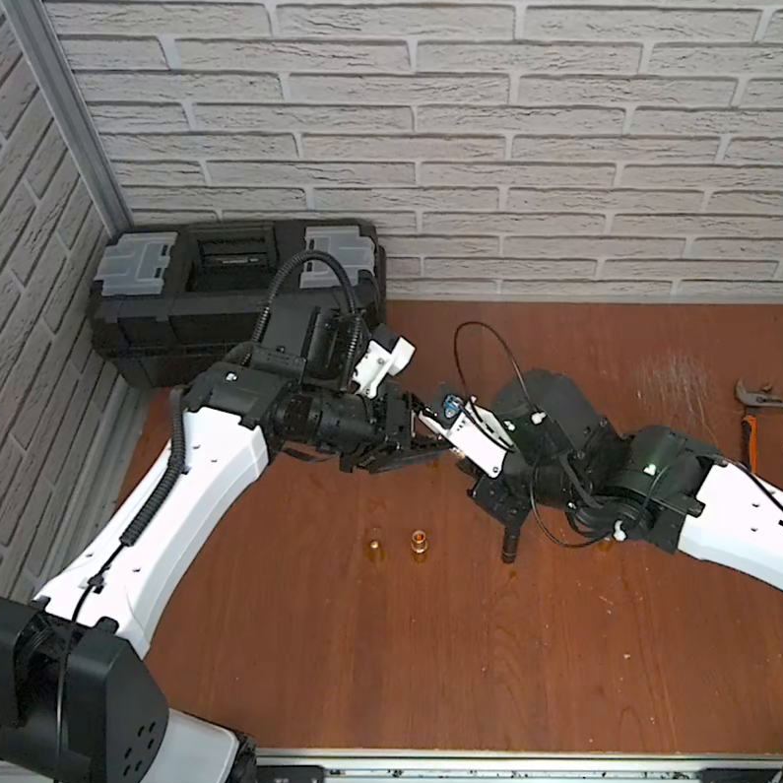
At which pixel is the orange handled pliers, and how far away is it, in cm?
(749, 401), 108.9 cm
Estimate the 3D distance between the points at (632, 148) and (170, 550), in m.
0.86
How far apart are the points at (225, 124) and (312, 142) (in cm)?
12.4
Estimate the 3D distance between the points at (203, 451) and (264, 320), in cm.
15.6
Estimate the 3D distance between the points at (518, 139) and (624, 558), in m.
0.61
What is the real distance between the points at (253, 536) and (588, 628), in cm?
45.2
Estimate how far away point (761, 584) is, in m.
0.50
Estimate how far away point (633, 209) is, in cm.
113.8
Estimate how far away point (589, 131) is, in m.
1.03
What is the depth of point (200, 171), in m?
1.08
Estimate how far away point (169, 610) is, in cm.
48.6
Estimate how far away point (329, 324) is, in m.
0.66
